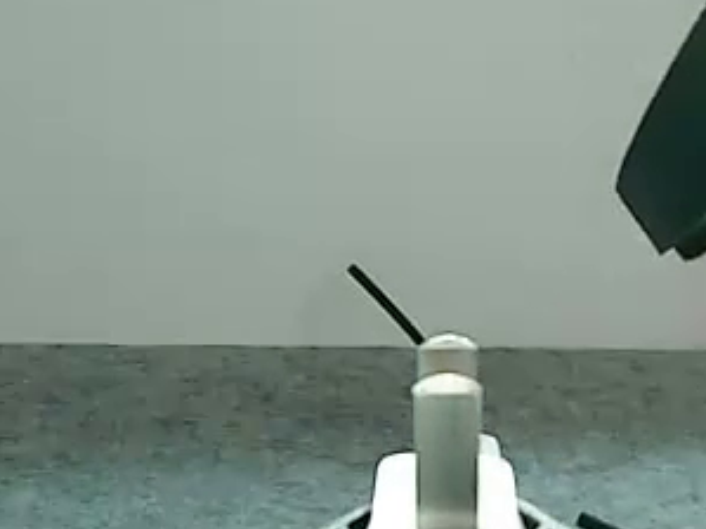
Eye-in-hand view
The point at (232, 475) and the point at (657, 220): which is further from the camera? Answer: the point at (232, 475)
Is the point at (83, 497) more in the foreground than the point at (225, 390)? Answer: yes
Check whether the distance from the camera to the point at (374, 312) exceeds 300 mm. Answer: yes
